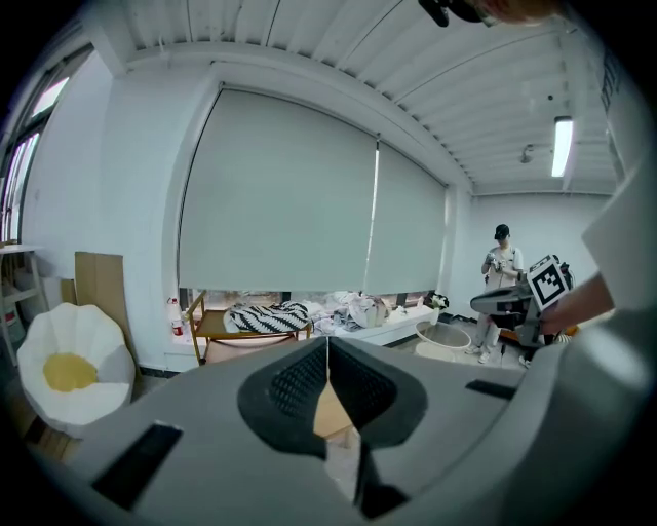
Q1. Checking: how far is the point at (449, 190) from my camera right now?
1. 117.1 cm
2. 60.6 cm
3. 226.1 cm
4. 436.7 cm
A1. 3.

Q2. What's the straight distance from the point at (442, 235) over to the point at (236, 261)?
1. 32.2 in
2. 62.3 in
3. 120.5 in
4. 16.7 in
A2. 3.

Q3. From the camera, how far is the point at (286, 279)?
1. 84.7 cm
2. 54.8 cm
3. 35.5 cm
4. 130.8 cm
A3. 4.

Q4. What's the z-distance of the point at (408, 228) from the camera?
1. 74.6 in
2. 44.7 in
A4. 1.

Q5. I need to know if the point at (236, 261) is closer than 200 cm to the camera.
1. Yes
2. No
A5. 1.

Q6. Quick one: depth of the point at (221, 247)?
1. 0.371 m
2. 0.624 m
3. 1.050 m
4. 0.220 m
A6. 3.

